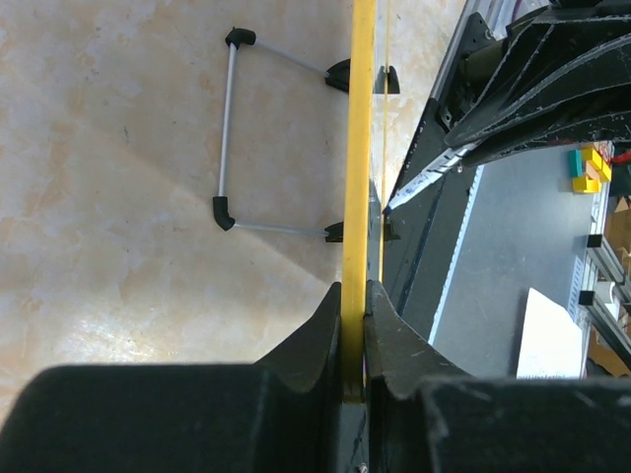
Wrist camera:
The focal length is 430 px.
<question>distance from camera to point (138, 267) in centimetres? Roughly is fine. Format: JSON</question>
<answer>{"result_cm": 28}</answer>
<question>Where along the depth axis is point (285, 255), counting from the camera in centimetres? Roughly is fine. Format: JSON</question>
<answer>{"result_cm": 35}</answer>
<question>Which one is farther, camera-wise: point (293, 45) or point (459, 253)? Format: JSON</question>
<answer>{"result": "point (459, 253)"}</answer>
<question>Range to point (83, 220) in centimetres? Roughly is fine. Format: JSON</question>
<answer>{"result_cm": 27}</answer>
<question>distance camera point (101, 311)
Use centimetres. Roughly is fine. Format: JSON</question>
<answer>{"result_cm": 27}</answer>
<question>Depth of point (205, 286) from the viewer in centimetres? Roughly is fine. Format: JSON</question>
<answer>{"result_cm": 31}</answer>
